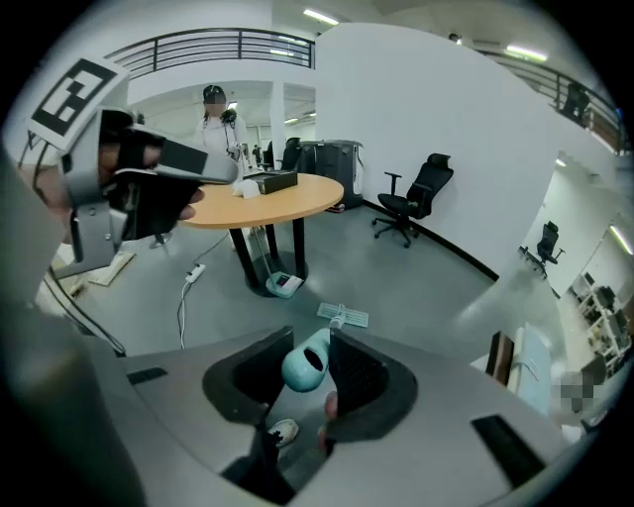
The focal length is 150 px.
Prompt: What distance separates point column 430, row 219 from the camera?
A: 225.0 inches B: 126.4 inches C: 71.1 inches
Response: C

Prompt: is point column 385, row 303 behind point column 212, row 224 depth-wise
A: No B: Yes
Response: B

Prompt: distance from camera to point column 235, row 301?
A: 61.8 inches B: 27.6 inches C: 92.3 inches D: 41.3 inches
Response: D

